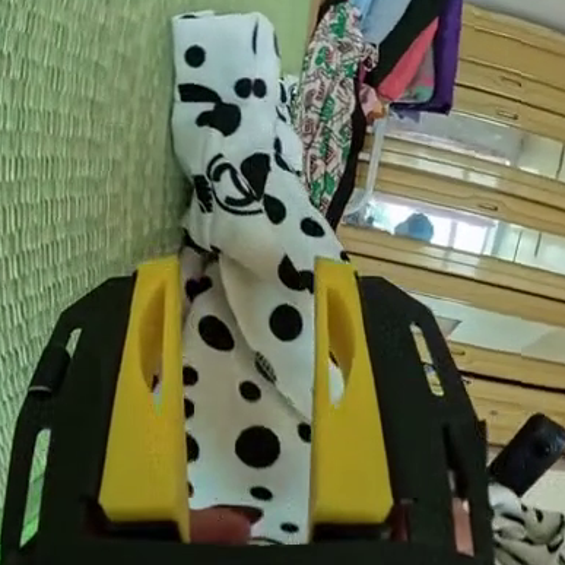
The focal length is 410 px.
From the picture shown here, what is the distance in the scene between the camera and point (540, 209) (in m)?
1.581

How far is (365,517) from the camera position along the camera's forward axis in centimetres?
6.3

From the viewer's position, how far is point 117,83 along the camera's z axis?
6.41 inches

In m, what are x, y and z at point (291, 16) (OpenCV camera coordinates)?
(0.019, -0.390, 0.529)

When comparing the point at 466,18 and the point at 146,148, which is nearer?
the point at 146,148

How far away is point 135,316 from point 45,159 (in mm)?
80

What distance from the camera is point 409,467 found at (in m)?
0.070

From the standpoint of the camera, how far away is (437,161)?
5.196 feet

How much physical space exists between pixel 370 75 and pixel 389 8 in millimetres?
201

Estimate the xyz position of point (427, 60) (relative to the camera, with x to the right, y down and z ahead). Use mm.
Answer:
(468, -695, 1147)

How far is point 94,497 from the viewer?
2.38 inches

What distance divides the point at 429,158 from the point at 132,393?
1.721 metres

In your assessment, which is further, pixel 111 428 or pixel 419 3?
pixel 419 3

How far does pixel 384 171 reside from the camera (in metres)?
1.622

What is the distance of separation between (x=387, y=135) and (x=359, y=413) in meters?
1.678

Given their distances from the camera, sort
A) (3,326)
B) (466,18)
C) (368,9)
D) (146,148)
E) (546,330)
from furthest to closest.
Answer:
(546,330), (466,18), (368,9), (146,148), (3,326)

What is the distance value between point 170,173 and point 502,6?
1803 millimetres

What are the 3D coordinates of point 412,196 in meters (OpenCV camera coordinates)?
(0.541, -0.353, 1.634)

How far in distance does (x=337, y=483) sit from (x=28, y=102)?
14.3 centimetres

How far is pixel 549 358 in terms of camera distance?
165.6 centimetres

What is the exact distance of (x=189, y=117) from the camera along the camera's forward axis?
0.204 metres

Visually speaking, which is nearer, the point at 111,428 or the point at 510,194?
the point at 111,428

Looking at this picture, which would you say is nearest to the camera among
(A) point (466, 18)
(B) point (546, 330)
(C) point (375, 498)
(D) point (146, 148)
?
(C) point (375, 498)
